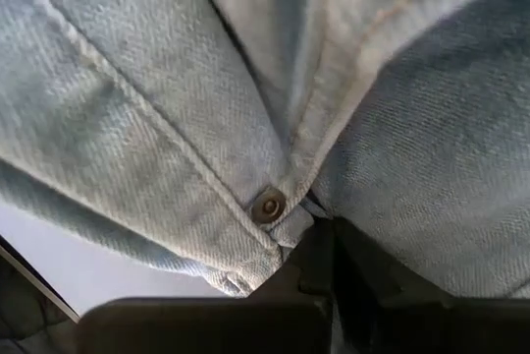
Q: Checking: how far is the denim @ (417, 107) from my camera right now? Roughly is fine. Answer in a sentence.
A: The denim @ (417, 107) sits about 8 cm away.
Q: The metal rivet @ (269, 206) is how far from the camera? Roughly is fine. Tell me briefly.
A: About 10 cm from the camera.
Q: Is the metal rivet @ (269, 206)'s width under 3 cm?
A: Yes
